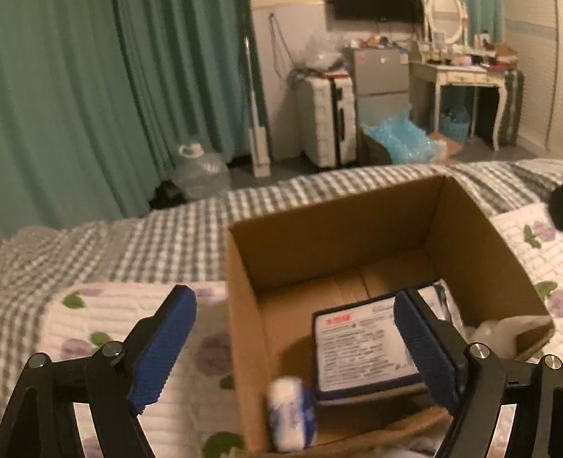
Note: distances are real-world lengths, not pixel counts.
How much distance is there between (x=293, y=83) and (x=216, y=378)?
194.8cm

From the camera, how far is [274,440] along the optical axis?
0.16m

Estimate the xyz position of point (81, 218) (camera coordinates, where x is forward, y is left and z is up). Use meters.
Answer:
(1.023, 0.852, 0.031)

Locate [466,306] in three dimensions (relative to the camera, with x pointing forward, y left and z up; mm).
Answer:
(240, -183, -80)

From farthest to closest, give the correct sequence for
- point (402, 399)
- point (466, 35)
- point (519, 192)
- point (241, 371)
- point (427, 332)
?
point (466, 35)
point (519, 192)
point (402, 399)
point (241, 371)
point (427, 332)

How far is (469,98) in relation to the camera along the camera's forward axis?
6.165ft

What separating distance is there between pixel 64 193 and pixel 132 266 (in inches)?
35.57

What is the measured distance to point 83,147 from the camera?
106.9 centimetres

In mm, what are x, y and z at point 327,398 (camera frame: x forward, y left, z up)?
(184, -32, -124)

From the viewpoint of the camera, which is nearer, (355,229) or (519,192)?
(355,229)

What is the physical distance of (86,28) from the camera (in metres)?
1.00

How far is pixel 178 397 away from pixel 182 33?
205.2 centimetres

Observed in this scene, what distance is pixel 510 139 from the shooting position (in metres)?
1.80

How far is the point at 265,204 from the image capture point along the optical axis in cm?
44.0

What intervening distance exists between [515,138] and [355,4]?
1.73 meters

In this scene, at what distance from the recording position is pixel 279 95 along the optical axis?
1.88m

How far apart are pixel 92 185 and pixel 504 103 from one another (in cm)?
276.3

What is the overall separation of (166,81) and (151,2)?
611 mm

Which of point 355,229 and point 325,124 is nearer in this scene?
point 355,229

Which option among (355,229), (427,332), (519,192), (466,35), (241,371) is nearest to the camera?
(427,332)

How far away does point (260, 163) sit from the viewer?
2001 millimetres

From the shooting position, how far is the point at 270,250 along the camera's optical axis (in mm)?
265

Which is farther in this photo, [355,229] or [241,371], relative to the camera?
[355,229]
